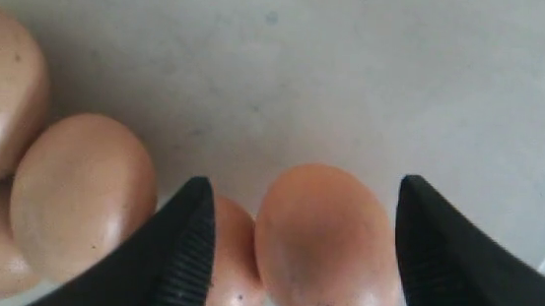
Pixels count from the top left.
<question>What's the sideways correction so the jaws line up with the egg at pixel (84,186)?
(A) left by 6.5 centimeters
(B) right by 6.5 centimeters</question>
<answer>A</answer>
